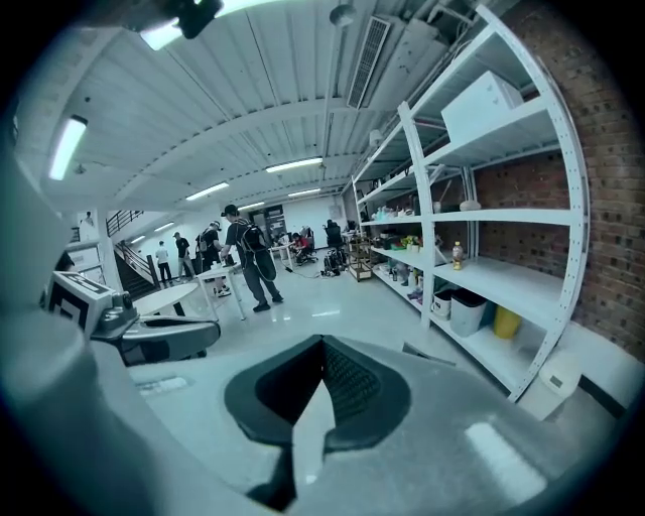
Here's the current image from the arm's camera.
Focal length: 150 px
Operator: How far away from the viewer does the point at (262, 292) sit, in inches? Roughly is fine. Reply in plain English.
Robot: The range from the camera to the point at (262, 292) is 85 inches.
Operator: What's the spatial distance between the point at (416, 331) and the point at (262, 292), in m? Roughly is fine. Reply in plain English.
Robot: Taking depth into account, the point at (416, 331) and the point at (262, 292) are 2.02 metres apart.
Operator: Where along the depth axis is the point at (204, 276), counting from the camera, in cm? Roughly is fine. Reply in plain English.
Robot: The depth of the point at (204, 276) is 176 centimetres.
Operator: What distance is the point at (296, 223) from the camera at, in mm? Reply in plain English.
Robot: The point at (296, 223) appears at a camera distance of 4744 millimetres.
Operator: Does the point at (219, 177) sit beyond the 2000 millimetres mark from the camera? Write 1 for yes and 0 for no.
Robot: 1
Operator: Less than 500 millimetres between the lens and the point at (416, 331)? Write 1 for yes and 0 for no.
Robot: 0
